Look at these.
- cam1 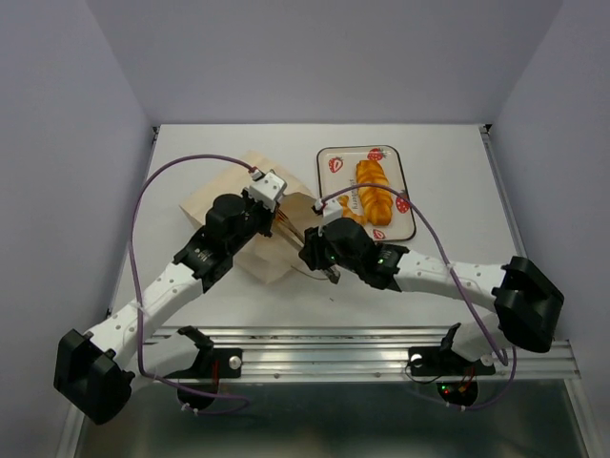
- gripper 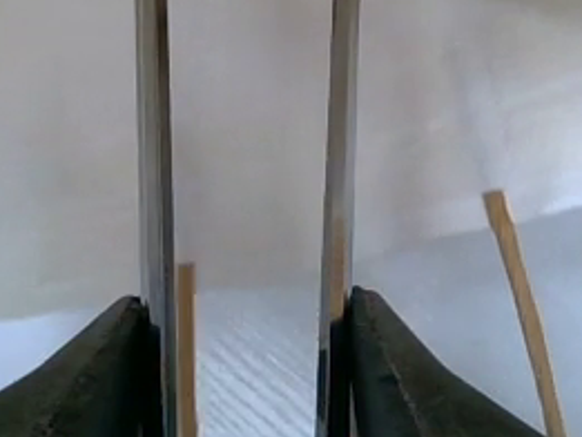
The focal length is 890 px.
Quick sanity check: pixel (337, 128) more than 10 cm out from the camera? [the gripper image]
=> yes
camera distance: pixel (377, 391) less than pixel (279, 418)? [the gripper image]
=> yes
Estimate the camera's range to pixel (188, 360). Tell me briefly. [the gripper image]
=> 27.3 cm, roughly.
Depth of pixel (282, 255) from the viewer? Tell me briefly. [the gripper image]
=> 25.5 cm or so.
